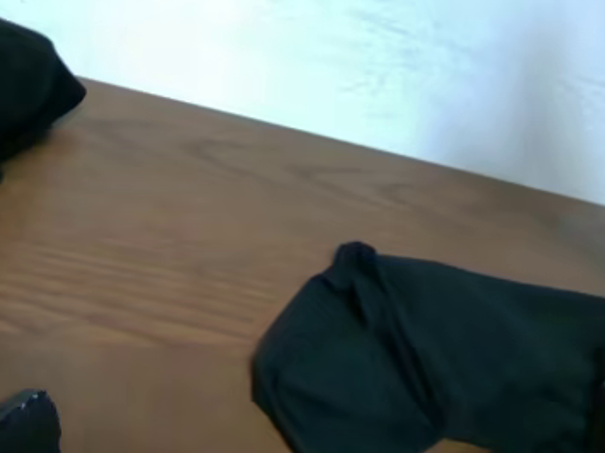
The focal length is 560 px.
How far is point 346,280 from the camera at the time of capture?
1.360ft

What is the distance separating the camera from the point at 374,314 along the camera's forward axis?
39.3cm

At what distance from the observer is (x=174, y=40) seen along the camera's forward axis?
56.6 cm

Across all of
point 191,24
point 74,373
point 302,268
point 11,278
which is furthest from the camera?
point 191,24

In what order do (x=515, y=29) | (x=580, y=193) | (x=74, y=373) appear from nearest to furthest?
(x=74, y=373) → (x=515, y=29) → (x=580, y=193)

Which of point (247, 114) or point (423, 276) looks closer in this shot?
point (423, 276)

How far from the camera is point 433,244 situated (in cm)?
52.2

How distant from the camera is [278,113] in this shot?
0.631 m

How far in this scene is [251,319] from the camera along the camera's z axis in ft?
1.175

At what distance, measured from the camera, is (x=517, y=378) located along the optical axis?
15.23 inches

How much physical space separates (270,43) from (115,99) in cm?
17.0

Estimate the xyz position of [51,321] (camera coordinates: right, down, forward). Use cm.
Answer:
(-13.7, 5.2, 30.5)

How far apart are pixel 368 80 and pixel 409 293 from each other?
0.298m

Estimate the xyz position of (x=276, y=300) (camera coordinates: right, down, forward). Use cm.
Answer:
(-1.7, 5.1, 38.1)

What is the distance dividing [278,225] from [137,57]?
0.837 feet

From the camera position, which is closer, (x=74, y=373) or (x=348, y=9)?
(x=74, y=373)

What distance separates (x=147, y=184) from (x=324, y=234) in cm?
15.1

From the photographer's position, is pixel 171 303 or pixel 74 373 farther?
pixel 171 303

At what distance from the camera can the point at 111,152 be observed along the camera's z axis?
0.463 meters

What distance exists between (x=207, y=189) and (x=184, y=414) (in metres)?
0.222

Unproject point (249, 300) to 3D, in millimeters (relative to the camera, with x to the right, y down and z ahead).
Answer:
(-35, 49, 371)

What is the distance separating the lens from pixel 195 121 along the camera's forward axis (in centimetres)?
56.5

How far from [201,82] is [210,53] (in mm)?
33
